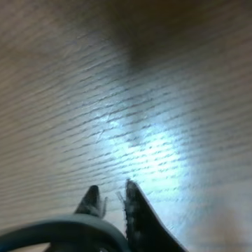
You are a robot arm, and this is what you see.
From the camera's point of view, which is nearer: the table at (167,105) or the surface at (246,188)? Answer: the table at (167,105)
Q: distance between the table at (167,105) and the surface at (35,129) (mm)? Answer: 90mm
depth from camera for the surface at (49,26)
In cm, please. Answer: 12.1cm
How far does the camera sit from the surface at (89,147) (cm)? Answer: 15.6cm
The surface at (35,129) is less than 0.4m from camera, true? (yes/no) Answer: yes
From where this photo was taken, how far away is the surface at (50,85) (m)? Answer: 0.137m
